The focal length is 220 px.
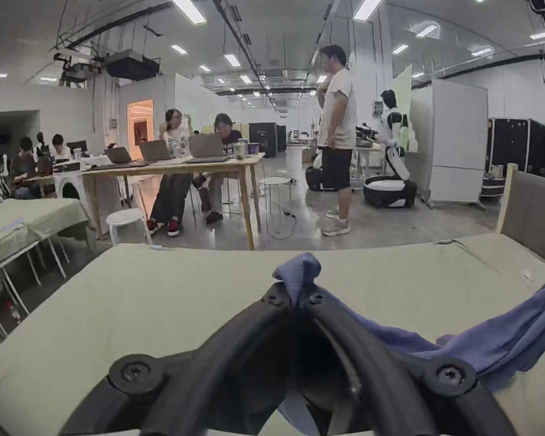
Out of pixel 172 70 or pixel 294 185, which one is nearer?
pixel 294 185

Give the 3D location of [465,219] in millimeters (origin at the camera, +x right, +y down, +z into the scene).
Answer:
(2316, 101, 1998)

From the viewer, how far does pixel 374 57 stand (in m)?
4.168

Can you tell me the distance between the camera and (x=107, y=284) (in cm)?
62.3

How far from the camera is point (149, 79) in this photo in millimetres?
5191

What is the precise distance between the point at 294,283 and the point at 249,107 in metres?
8.073

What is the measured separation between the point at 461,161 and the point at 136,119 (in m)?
8.152

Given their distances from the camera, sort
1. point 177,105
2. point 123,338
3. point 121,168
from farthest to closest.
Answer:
point 177,105 → point 121,168 → point 123,338

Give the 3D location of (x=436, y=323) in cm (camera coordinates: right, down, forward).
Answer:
(41.1, 29.1, 42.6)

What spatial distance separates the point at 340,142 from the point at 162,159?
1600 mm

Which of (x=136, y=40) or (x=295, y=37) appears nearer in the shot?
(x=136, y=40)

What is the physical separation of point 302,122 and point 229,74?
3.206m

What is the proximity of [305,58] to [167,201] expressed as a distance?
7430mm

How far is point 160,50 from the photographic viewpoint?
16.556ft

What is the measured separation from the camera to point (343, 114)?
5.209ft

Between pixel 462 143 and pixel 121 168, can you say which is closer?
pixel 121 168

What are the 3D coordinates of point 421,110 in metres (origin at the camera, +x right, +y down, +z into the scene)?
(2.162, -1.517, 2.439)

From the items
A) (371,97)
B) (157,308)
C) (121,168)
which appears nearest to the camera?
(157,308)

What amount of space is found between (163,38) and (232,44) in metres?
2.306

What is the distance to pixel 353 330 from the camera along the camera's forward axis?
72mm

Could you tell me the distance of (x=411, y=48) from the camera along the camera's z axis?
4416 mm

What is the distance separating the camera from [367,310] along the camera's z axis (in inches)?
20.90

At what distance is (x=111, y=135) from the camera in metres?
5.419
